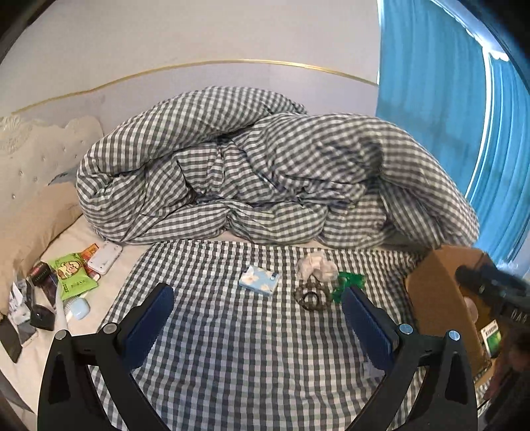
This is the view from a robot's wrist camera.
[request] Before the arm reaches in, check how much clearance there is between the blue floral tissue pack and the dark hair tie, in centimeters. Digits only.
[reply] 4
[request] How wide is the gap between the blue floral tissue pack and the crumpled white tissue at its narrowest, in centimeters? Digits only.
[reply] 5
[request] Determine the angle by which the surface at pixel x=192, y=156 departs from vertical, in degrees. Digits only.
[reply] 13
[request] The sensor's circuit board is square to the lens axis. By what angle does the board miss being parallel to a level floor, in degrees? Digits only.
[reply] 58
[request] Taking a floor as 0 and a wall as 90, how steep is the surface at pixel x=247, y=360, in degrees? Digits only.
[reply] 0
